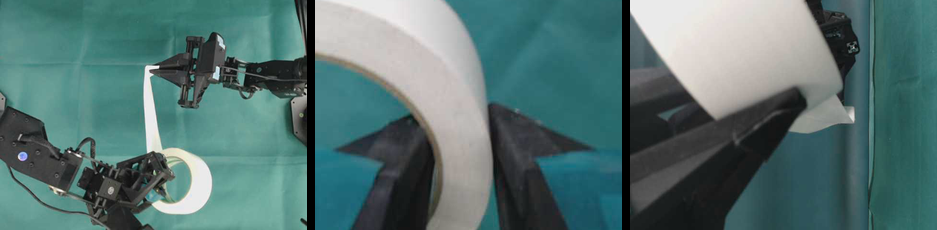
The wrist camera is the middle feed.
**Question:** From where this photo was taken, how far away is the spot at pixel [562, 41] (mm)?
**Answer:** ~348 millimetres.

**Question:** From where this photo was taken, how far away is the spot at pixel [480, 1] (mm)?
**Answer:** ~371 millimetres.

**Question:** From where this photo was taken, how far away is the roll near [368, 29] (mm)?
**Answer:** ~102 millimetres.

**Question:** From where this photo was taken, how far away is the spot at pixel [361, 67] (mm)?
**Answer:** ~109 millimetres.

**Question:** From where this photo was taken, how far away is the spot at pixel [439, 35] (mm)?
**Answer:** ~116 millimetres.

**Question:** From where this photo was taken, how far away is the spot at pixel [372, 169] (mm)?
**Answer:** ~85 millimetres.

